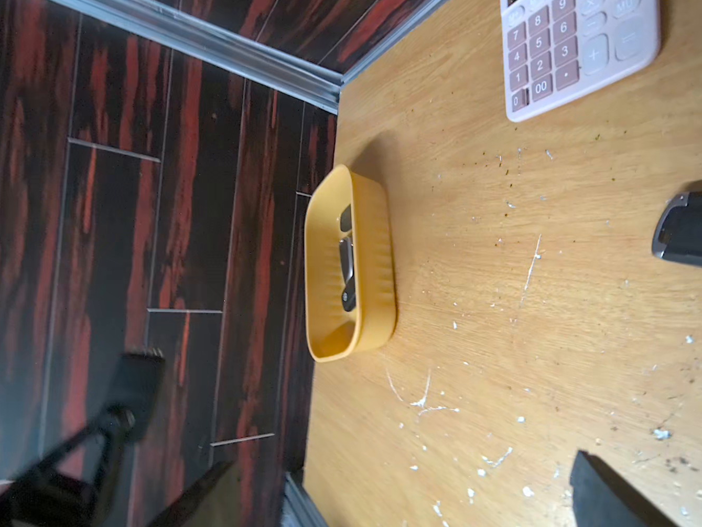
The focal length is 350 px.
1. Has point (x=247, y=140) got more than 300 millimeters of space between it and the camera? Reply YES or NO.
YES
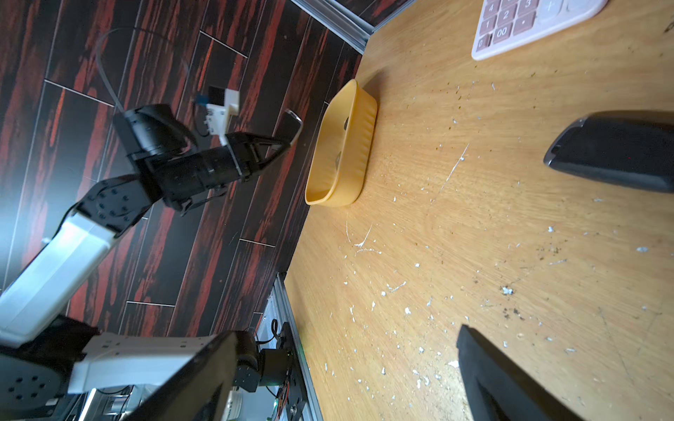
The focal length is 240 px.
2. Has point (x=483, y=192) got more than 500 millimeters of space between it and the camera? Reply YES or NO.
NO
